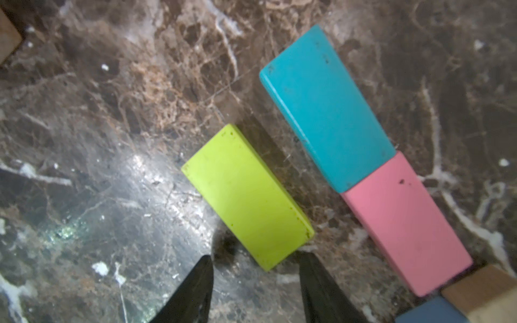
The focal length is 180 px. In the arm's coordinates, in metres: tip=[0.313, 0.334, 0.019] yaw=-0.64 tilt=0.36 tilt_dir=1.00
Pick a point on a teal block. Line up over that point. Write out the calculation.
Teal block: pixel (324, 106)
Going straight down, the gripper lands at: (259, 256)
Offset right in the image ~ 0.027 m
Offset up in the image ~ 0.073 m
Image right, in the arm's axes = (cos(yaw), sin(yaw)) = (cos(-0.64), sin(-0.64)) = (0.802, -0.597)
Image up, in the arm's axes = (-sin(yaw), cos(yaw)) = (0.597, 0.802)
Move = offset right * image right + offset up * image up = 0.027 * (0.802, -0.597) + 0.073 * (0.597, 0.802) = (0.065, 0.042) m
Goal = tip + move = (0.313, 0.334) + (0.065, 0.042) = (0.378, 0.376) m
Length of the move = sqrt(0.065**2 + 0.042**2) = 0.077 m
Already lined up (within 0.02 m)? 0.077 >= 0.02, so no
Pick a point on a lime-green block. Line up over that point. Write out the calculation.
Lime-green block: pixel (246, 196)
Going straight down, the gripper lands at: (259, 256)
Offset right in the image ~ -0.005 m
Offset up in the image ~ 0.036 m
Image right, in the arm's axes = (cos(yaw), sin(yaw)) = (cos(-0.64), sin(-0.64)) = (0.802, -0.597)
Image up, in the arm's axes = (-sin(yaw), cos(yaw)) = (0.597, 0.802)
Move = offset right * image right + offset up * image up = -0.005 * (0.802, -0.597) + 0.036 * (0.597, 0.802) = (0.017, 0.032) m
Goal = tip + move = (0.313, 0.334) + (0.017, 0.032) = (0.330, 0.366) m
Length of the move = sqrt(0.017**2 + 0.032**2) = 0.036 m
Already lined up (within 0.02 m)? 0.036 >= 0.02, so no
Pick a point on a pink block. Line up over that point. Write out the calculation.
Pink block: pixel (405, 237)
Going straight down, the gripper lands at: (259, 256)
Offset right in the image ~ 0.067 m
Offset up in the image ~ 0.019 m
Image right, in the arm's axes = (cos(yaw), sin(yaw)) = (cos(-0.64), sin(-0.64)) = (0.802, -0.597)
Image up, in the arm's axes = (-sin(yaw), cos(yaw)) = (0.597, 0.802)
Move = offset right * image right + offset up * image up = 0.067 * (0.802, -0.597) + 0.019 * (0.597, 0.802) = (0.065, -0.025) m
Goal = tip + move = (0.313, 0.334) + (0.065, -0.025) = (0.378, 0.309) m
Length of the move = sqrt(0.065**2 + (-0.025)**2) = 0.070 m
Already lined up (within 0.02 m)? 0.070 >= 0.02, so no
